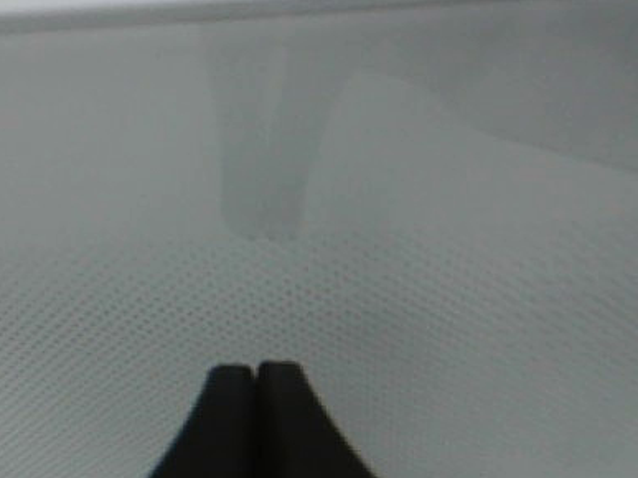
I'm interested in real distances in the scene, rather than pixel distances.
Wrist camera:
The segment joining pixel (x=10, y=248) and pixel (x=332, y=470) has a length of three inches.
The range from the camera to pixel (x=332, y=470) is three inches.
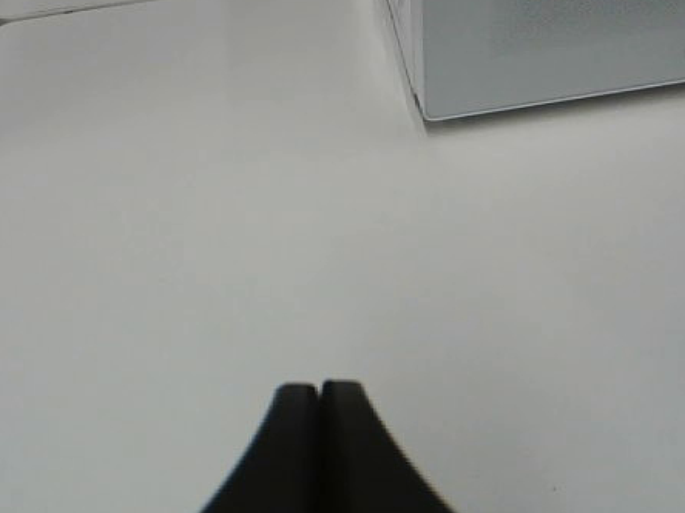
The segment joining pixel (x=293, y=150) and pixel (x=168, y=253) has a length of five inches.
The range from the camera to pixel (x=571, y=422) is fifteen inches.
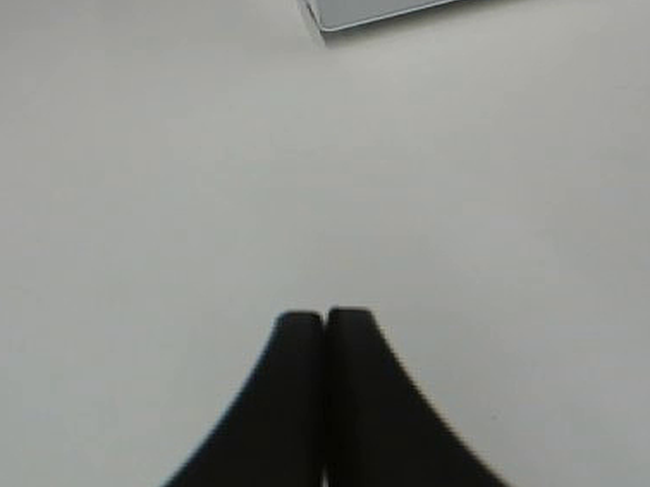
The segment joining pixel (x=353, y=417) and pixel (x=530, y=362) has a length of twelve inches.
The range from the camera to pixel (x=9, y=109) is twenty-one inches.
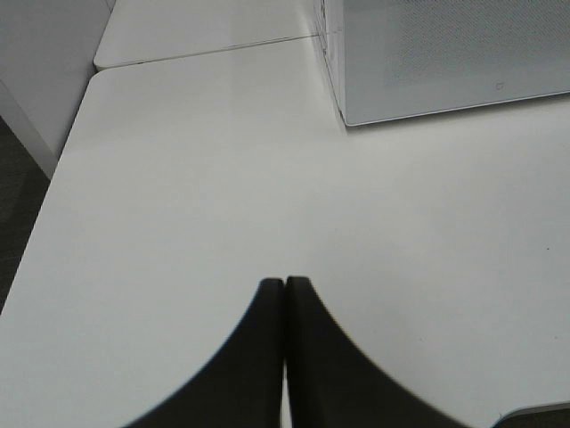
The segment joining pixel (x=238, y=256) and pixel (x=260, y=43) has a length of fifteen inches.
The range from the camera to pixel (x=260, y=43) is twenty-seven inches.
